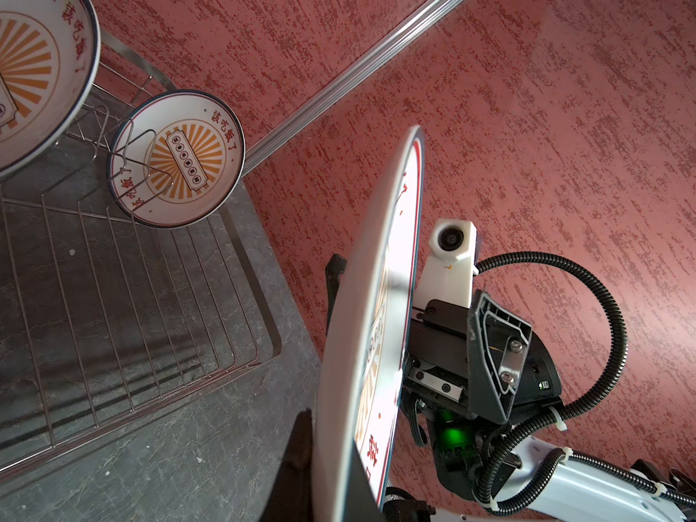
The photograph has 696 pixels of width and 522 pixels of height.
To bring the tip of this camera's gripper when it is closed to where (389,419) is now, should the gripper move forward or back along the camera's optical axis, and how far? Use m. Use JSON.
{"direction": "forward", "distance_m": 0.087}

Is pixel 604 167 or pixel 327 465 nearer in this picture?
pixel 327 465

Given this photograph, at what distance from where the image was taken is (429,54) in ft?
2.319

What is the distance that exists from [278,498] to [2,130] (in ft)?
0.964

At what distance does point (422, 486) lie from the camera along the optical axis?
683 millimetres

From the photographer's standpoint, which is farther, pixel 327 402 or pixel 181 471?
pixel 181 471

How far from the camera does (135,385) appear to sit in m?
0.279

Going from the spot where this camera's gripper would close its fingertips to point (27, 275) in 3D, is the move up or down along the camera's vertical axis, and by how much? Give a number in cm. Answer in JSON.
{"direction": "up", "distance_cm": 3.8}

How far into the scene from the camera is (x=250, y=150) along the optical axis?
795mm

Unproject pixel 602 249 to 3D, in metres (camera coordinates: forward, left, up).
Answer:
(0.618, -0.488, 0.021)

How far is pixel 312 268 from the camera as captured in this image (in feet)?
2.529

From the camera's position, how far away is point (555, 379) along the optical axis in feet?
0.880

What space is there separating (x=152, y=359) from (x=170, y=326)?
0.159ft

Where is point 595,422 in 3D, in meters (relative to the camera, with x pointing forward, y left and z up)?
(0.615, -0.472, -0.291)

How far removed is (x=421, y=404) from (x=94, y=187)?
433 mm

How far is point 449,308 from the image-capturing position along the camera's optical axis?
9.58 inches

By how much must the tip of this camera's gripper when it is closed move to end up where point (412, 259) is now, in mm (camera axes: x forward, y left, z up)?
(81, -46, 50)

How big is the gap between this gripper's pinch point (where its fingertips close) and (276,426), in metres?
0.407

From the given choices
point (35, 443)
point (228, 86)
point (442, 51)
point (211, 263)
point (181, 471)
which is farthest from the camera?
point (442, 51)

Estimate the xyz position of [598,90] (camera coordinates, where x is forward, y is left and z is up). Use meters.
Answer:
(0.625, -0.488, 0.314)

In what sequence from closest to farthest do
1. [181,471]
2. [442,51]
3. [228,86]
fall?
[181,471] → [228,86] → [442,51]

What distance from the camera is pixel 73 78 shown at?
0.192 m

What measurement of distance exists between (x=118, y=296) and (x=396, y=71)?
2.399 feet

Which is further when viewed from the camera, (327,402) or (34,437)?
(34,437)

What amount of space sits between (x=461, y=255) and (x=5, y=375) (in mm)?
371

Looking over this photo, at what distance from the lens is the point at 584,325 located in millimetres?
622

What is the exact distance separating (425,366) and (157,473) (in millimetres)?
266
